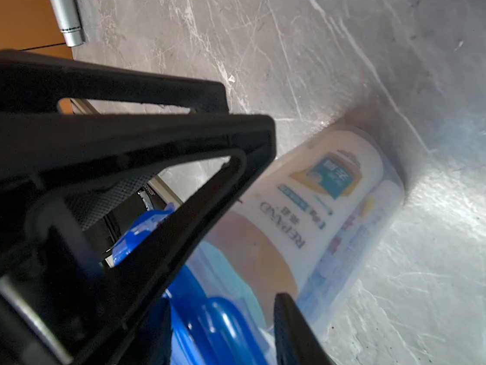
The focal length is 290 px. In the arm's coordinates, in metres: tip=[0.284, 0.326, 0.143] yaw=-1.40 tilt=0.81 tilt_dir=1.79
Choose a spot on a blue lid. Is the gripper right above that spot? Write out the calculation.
Blue lid: at (213, 331)
Where the gripper would land: (237, 298)
Gap right in the picture ≈ 0.001 m
Gap up in the picture ≈ -0.001 m
Picture right, in the arm's axes = (cos(yaw), sin(yaw)) = (cos(-1.40), sin(-1.40)) = (0.170, -0.985)
Picture up, in the arm's axes = (-sin(yaw), cos(yaw)) = (0.985, 0.170)
Move = gap right · picture right + gap up · picture up = 0.001 · (0.170, -0.985) + (-0.001) · (0.985, 0.170) = (-0.001, -0.001) m
Target = tip + move = (0.284, 0.326) + (-0.001, -0.001) = (0.283, 0.325) m
Length of the move = √((-0.001)² + (-0.001)²) = 0.001 m
Lined up (within 0.02 m)? 0.001 < 0.02, so yes
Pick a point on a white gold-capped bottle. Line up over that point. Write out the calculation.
White gold-capped bottle: at (312, 196)
Where the gripper would land: (237, 298)
Gap right in the picture ≈ -0.008 m, ignoring height (the point only appears right of the landing spot because of the viewpoint)
Gap up in the picture ≈ 0.005 m
Picture right, in the arm's axes = (cos(yaw), sin(yaw)) = (cos(-1.40), sin(-1.40)) = (0.170, -0.985)
Picture up, in the arm's axes = (-sin(yaw), cos(yaw)) = (0.985, 0.170)
Move = gap right · picture right + gap up · picture up = -0.008 · (0.170, -0.985) + 0.005 · (0.985, 0.170) = (0.004, 0.009) m
Target = tip + move = (0.284, 0.326) + (0.004, 0.009) = (0.288, 0.335) m
Length of the move = √(0.004² + 0.009²) = 0.010 m
Lined up before the move (within 0.02 m)? 0.010 < 0.02, so yes
